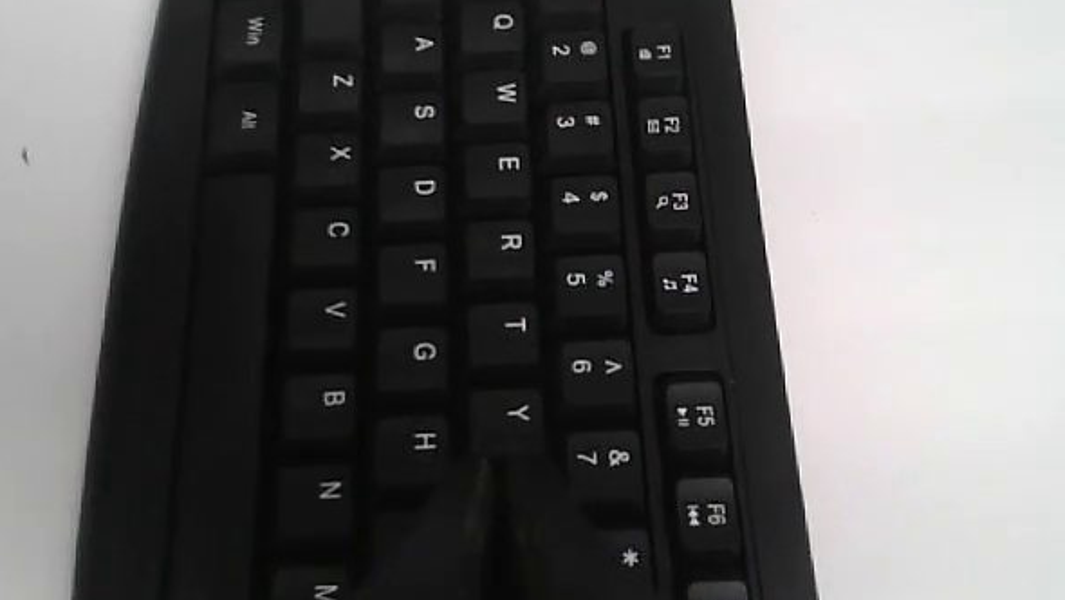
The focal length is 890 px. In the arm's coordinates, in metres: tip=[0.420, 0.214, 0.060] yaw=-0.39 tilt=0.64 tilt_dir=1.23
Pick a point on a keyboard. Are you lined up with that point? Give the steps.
Keyboard: pixel (441, 210)
Spot straight below the gripper: (497, 572)
Offset right in the image ≈ -0.014 m
Offset up in the image ≈ 0.075 m
Image right, in the arm's axes = (cos(yaw), sin(yaw)) = (cos(-0.39), sin(-0.39)) = (0.925, -0.380)
Image up, in the arm's axes = (-sin(yaw), cos(yaw)) = (0.380, 0.925)
Move = offset right × image right + offset up × image up = -0.014 × (0.925, -0.380) + 0.075 × (0.380, 0.925) = (0.016, 0.075) m
Goal = tip + move = (0.420, 0.214) + (0.016, 0.075) = (0.436, 0.289) m
Distance to move = √(0.016² + 0.075²) = 0.077 m
Lined up (within 0.02 m)? 0.077 ≥ 0.02, so no
